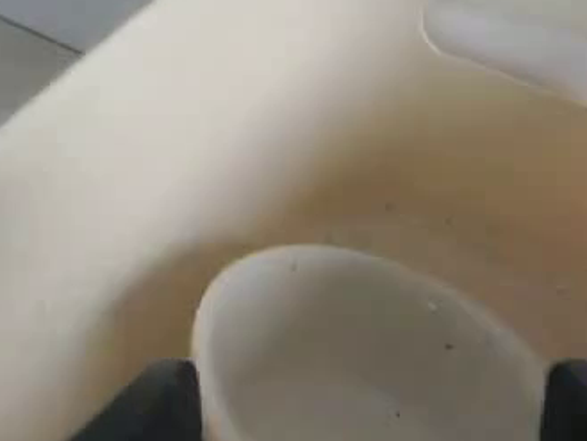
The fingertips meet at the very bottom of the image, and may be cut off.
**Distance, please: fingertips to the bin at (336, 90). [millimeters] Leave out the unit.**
227

